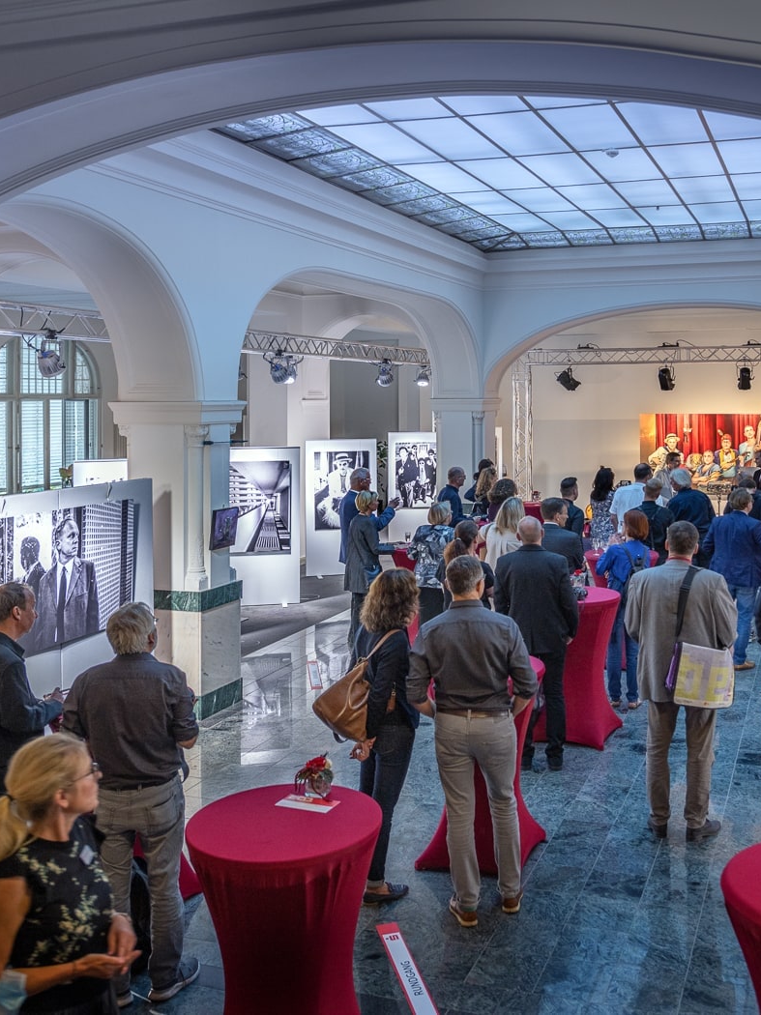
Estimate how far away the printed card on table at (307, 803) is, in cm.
367.0
